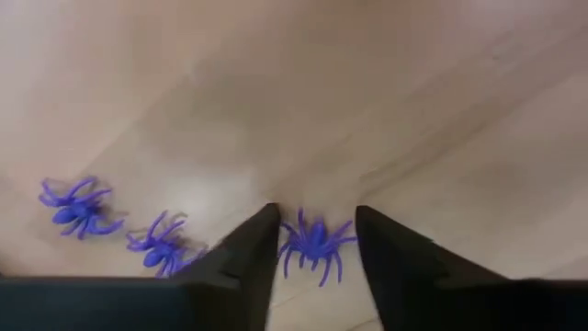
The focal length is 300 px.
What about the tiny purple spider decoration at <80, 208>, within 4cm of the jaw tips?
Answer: no
